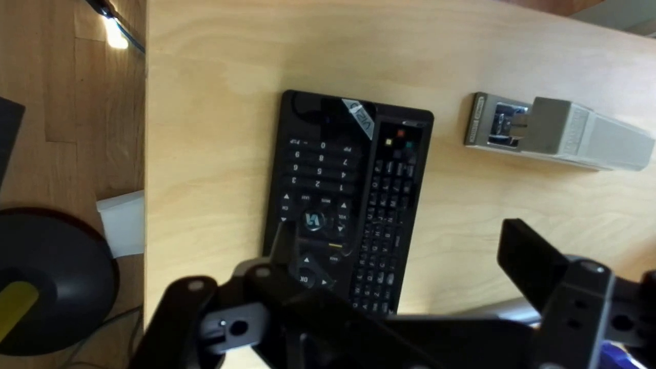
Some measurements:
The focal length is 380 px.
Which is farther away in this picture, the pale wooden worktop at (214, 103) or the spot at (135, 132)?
the spot at (135, 132)
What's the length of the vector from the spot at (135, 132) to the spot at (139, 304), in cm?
~43.4 cm
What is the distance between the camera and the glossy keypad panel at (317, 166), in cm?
~21.4 cm
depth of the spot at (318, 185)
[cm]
~21.6 cm
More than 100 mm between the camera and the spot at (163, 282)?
yes
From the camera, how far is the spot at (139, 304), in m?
~0.954 m
